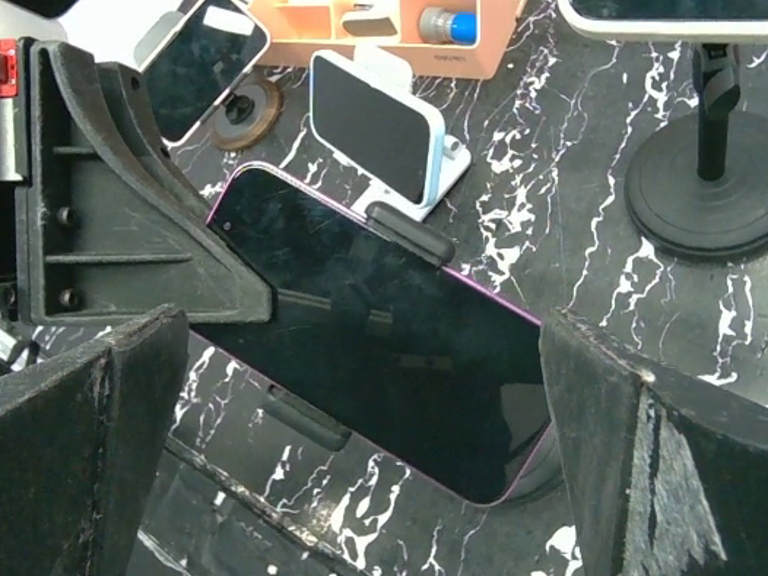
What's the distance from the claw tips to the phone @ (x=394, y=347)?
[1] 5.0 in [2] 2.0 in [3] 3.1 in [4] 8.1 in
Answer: 3
